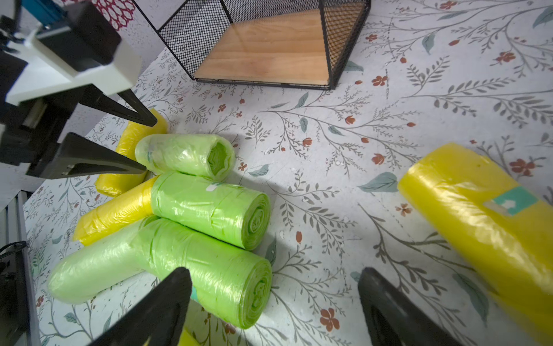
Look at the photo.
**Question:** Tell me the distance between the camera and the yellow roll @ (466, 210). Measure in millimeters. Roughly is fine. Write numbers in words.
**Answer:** One hundred fifteen millimetres.

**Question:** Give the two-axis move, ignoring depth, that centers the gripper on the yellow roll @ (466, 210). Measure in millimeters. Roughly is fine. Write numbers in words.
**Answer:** One hundred fourteen millimetres to the right, then sixteen millimetres up.

